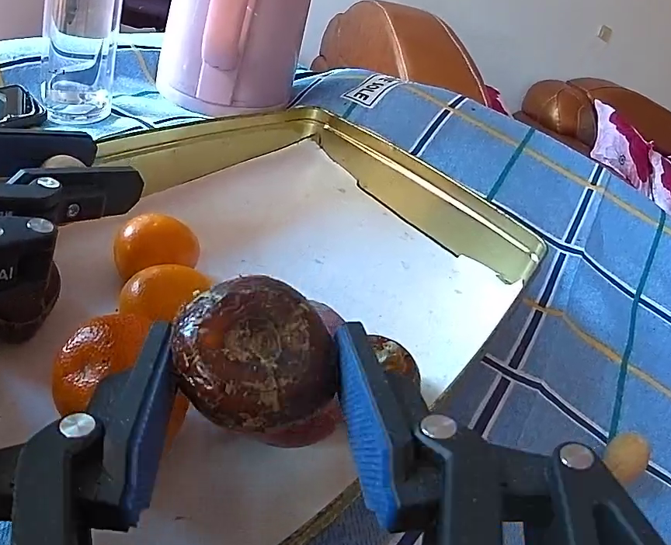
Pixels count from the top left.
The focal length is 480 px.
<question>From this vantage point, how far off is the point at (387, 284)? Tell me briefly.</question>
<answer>That's 269 mm.</answer>
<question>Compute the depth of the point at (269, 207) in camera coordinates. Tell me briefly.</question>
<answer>Close to 290 mm.</answer>
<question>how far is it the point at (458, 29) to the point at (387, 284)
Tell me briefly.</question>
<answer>It's about 2450 mm.</answer>
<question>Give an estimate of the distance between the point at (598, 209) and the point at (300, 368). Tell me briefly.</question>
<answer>The distance is about 365 mm.</answer>
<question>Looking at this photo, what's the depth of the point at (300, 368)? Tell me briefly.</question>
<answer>About 106 mm.</answer>
